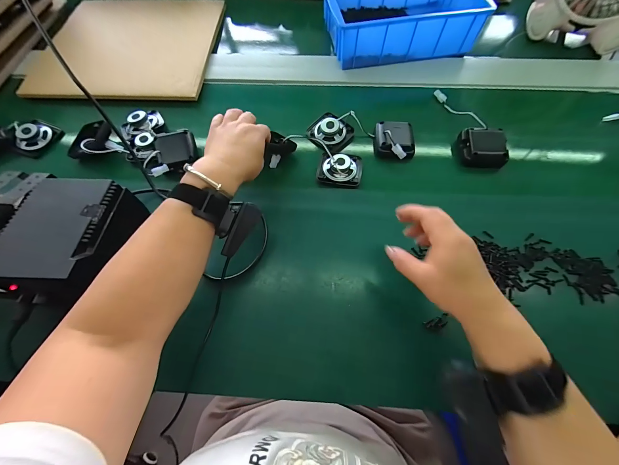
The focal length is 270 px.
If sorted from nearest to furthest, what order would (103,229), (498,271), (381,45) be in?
(103,229), (498,271), (381,45)

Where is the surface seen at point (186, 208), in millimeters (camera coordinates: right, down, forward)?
(-129, -26, 282)

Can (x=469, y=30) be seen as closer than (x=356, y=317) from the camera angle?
No

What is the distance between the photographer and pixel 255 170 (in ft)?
1.159

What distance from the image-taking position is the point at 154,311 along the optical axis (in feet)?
0.829

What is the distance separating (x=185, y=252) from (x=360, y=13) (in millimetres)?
678

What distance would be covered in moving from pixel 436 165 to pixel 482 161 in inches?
2.72

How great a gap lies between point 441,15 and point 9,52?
86.7 centimetres

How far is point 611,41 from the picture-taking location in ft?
1.787

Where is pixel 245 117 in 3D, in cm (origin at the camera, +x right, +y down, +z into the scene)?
(-9.0, -16.2, 37.7)

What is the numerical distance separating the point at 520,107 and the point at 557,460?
80.5 centimetres

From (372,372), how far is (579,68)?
76.4 cm

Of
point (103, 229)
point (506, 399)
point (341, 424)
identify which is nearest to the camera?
point (506, 399)

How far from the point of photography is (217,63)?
0.588 m

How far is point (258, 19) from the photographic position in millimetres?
753

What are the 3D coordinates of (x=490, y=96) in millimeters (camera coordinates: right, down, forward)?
(509, -382, 755)

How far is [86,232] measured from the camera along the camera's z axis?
0.310m

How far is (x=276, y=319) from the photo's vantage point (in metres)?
0.411

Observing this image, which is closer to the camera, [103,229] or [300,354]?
[103,229]

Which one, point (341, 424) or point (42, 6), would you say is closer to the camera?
point (341, 424)

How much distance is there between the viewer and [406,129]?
1.520 feet

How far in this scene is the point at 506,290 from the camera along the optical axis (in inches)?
14.25
